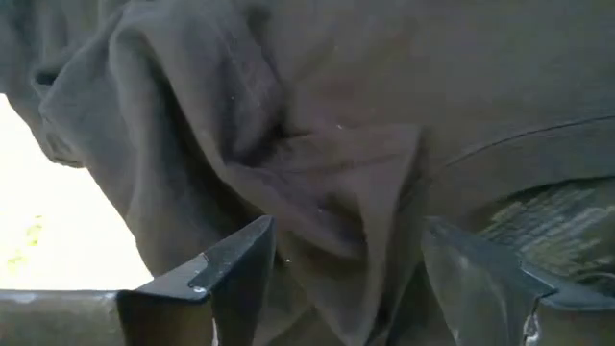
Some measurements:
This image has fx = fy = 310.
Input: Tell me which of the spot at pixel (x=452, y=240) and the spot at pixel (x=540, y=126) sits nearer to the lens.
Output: The spot at pixel (x=452, y=240)
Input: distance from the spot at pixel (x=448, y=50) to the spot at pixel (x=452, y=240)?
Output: 8.0 cm
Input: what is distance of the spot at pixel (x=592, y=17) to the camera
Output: 10.6 cm
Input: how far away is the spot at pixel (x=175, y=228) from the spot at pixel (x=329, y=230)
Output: 7.5 cm
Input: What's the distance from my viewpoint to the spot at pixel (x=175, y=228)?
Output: 15.1 cm
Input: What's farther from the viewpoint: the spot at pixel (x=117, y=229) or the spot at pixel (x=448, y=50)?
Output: The spot at pixel (x=117, y=229)
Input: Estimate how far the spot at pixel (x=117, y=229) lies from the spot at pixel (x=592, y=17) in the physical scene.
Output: 26.0 cm
